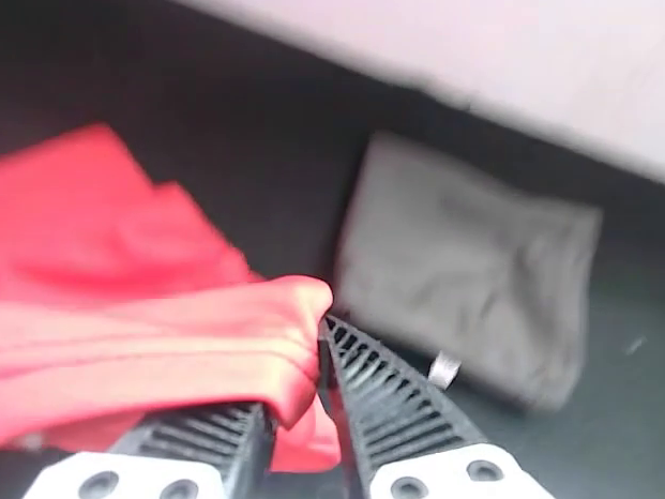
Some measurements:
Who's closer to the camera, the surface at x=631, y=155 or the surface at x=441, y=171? surface at x=441, y=171
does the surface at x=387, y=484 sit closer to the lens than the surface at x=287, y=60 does yes
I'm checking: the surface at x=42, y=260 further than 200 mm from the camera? yes
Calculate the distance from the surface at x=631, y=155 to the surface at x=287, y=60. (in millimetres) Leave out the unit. 331
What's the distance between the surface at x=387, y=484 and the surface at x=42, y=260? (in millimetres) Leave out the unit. 238
